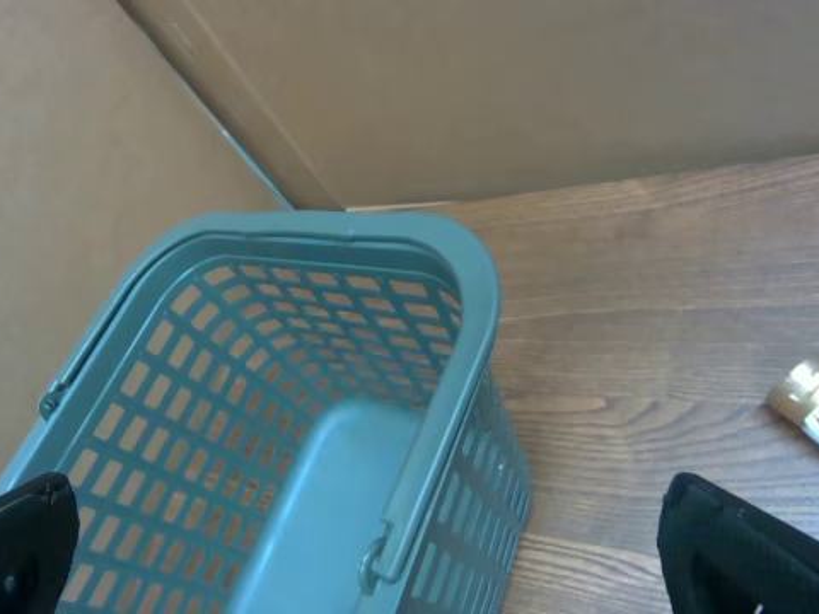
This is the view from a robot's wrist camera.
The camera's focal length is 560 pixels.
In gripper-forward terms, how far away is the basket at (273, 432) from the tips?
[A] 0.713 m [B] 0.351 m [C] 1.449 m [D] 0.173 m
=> B
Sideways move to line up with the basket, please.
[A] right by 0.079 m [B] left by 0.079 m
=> B
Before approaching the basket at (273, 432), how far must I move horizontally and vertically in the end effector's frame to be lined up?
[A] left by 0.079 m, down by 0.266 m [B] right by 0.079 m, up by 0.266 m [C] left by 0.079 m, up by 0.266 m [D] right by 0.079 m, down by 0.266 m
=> A
